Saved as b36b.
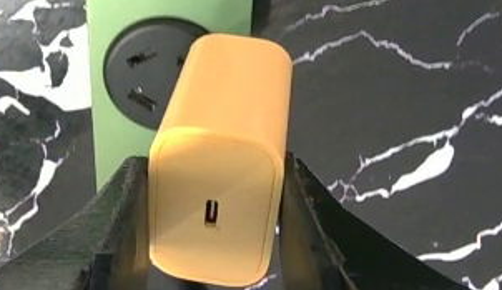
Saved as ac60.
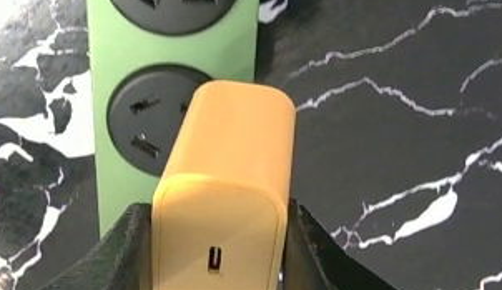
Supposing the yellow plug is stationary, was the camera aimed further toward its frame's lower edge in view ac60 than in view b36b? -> No
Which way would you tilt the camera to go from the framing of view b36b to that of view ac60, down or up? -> Up
